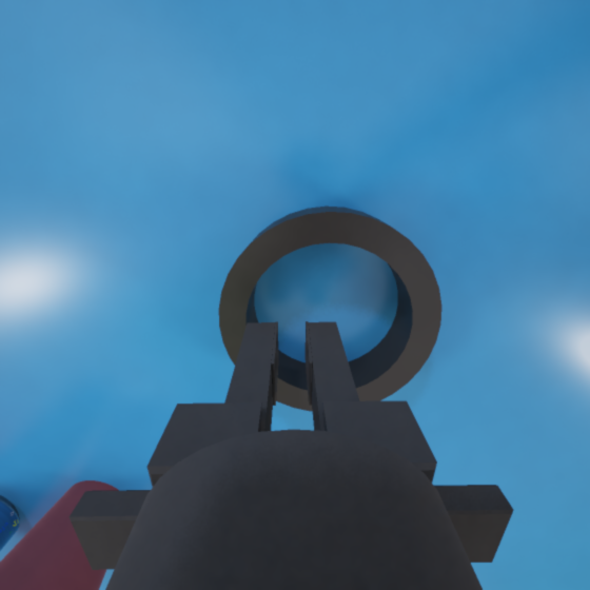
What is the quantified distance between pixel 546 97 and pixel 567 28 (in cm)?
2.3

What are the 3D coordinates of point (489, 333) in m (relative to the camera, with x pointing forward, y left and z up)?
(0.165, -0.105, -0.021)

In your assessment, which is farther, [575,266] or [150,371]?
[150,371]

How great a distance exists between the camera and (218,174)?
0.462 ft

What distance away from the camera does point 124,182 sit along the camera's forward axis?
0.471 ft

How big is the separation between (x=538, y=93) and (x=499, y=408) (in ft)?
0.533

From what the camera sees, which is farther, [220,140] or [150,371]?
[150,371]

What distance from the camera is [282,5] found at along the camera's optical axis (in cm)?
11.8

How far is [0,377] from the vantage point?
7.42 inches

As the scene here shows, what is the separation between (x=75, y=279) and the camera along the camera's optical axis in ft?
0.534

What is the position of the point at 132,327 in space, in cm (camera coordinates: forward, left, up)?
(17.2, 9.2, -1.8)

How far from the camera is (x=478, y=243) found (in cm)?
14.8

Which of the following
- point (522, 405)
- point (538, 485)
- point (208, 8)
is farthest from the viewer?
point (538, 485)

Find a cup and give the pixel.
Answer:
[53, 550]

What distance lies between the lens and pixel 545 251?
0.148m

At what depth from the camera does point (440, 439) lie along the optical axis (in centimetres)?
19.3

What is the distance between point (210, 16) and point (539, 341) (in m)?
0.219

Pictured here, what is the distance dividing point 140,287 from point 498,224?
0.597 feet
